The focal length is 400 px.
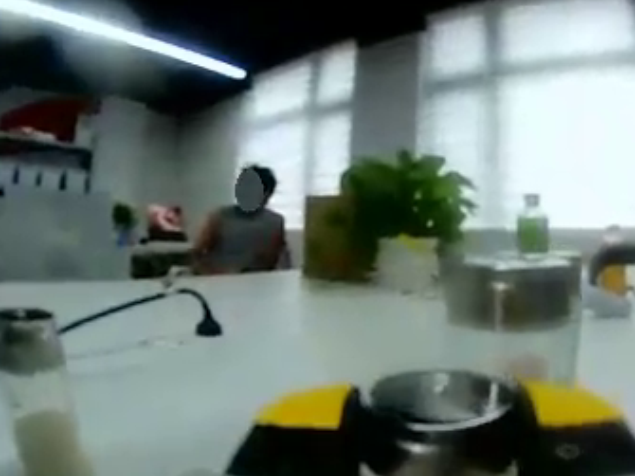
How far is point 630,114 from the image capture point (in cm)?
177.3

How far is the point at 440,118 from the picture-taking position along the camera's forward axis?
2.725 metres

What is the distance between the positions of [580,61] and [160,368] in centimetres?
276.7

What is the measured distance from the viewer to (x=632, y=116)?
1766 mm

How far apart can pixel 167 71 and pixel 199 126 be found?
0.983 meters

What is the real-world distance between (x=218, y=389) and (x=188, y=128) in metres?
5.813

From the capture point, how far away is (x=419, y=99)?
2853 mm

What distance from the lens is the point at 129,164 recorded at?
489.7 cm

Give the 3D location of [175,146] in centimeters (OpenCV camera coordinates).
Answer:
(-217.3, -125.9, 551.1)

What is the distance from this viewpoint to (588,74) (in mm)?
1951

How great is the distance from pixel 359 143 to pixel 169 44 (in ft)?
6.777

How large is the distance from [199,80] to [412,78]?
10.285ft

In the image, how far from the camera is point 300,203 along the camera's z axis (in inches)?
147.79

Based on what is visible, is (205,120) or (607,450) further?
(205,120)

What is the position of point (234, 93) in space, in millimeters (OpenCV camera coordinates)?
(-1142, -1755, 4732)

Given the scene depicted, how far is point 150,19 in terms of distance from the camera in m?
3.191

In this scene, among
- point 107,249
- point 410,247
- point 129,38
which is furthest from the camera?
point 129,38

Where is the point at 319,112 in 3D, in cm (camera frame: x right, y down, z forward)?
(-1.9, -116.8, 363.0)

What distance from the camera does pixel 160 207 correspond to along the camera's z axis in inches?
132.22

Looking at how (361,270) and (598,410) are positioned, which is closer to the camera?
(598,410)

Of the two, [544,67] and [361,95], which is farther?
[361,95]

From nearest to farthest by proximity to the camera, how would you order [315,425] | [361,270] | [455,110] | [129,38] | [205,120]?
[315,425], [361,270], [455,110], [129,38], [205,120]

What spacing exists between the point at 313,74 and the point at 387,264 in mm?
3191
